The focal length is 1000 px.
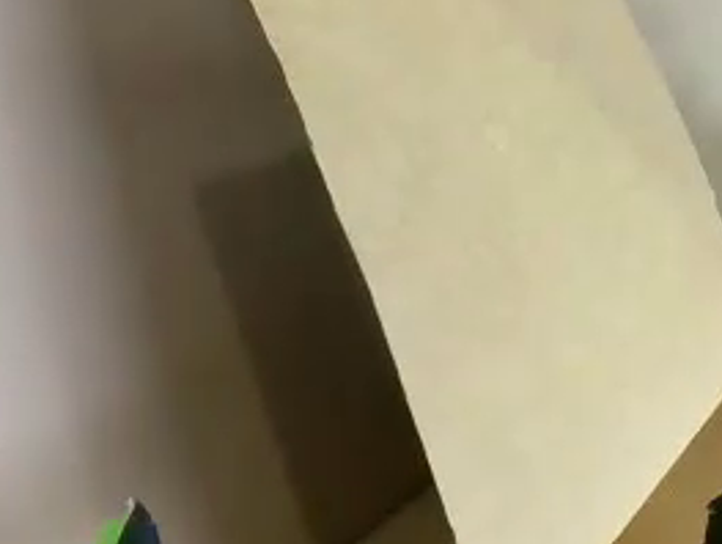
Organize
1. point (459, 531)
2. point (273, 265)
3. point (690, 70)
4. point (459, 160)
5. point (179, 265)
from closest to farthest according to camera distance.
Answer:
point (459, 531) < point (459, 160) < point (179, 265) < point (273, 265) < point (690, 70)

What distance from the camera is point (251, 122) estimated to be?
0.291 metres

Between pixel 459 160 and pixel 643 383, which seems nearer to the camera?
pixel 459 160

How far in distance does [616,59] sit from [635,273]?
0.088 metres

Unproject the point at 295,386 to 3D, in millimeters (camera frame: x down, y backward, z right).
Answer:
(34, -297, -20)

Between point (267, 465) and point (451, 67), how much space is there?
124 millimetres

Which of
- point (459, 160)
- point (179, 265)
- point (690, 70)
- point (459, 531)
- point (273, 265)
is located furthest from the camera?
point (690, 70)

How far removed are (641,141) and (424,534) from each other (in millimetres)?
154

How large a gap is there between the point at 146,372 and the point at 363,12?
106 millimetres

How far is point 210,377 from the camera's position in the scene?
0.269 m

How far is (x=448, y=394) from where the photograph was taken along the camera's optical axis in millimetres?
209

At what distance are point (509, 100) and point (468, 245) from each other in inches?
2.23

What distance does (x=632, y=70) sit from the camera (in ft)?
1.162

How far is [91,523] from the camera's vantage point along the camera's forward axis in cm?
23.3

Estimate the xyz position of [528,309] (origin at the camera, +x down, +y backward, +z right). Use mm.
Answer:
(9, -243, 41)

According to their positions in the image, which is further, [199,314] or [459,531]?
[199,314]

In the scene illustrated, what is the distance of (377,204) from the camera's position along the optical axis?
0.205 metres

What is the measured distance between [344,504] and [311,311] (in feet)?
0.202

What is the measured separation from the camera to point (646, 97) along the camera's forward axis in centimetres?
36.1

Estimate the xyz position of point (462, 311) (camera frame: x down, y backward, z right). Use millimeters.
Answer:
(9, -220, 22)

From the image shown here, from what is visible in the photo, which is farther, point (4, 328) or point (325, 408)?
point (325, 408)

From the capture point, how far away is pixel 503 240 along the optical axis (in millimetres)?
242

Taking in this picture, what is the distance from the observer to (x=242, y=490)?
275 millimetres
